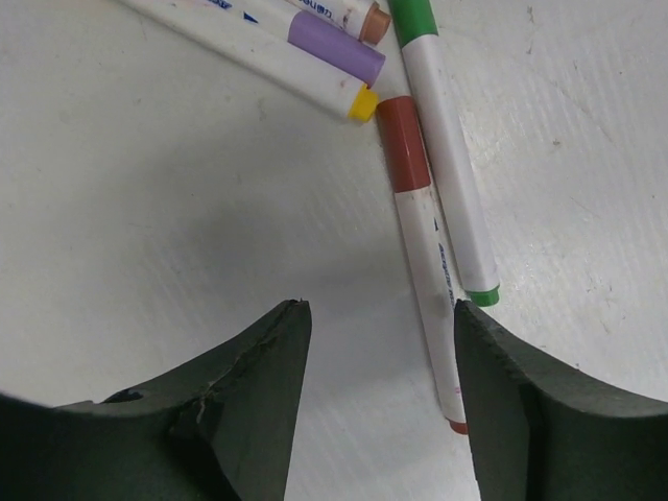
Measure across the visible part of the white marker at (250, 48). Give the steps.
Real size: about 1.2 cm
Opposite edges: (242, 65), (260, 30)
Apparent size = sqrt((260 - 242)^2 + (65 - 30)^2) = 39 px
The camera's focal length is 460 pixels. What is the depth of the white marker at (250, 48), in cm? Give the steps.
Depth = focal length * real size / apparent size = 460 * 1.2 / 39 = 14.2 cm
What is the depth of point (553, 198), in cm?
16.3
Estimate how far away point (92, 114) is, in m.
0.149
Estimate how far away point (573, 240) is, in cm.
16.6
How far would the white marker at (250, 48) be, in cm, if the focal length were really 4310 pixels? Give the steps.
Depth = focal length * real size / apparent size = 4310 * 1.2 / 39 = 132.6 cm
